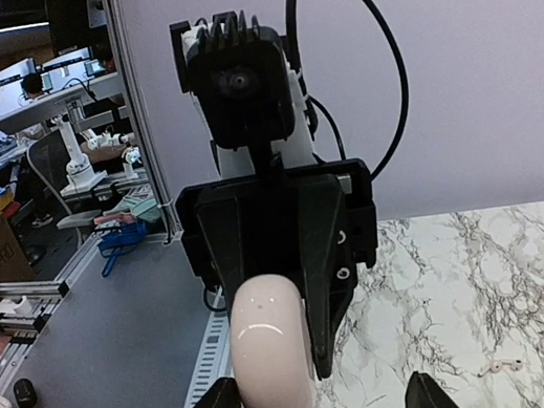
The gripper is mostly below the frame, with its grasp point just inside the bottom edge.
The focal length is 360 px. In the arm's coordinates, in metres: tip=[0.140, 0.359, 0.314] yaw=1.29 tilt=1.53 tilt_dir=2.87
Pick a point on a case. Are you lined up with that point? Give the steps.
Case: pixel (269, 361)
Where the gripper would land if lowered vertically: below the image
Offset right in the image ≈ -0.012 m
Offset up in the image ≈ -0.001 m
Image right, in the arm's axes = (cos(yaw), sin(yaw)) = (cos(1.29), sin(1.29)) = (0.277, 0.961)
Image up, in the arm's axes = (-sin(yaw), cos(yaw)) = (-0.961, 0.277)
Move = offset right × image right + offset up × image up = -0.012 × (0.277, 0.961) + (-0.001) × (-0.961, 0.277) = (-0.002, -0.012) m
New position = tip + move = (0.140, 0.359) + (-0.002, -0.012) = (0.138, 0.347) m
Length of the move = √((-0.002)² + (-0.012)²) = 0.012 m
Lined up (within 0.02 m)? 0.012 < 0.02, so yes
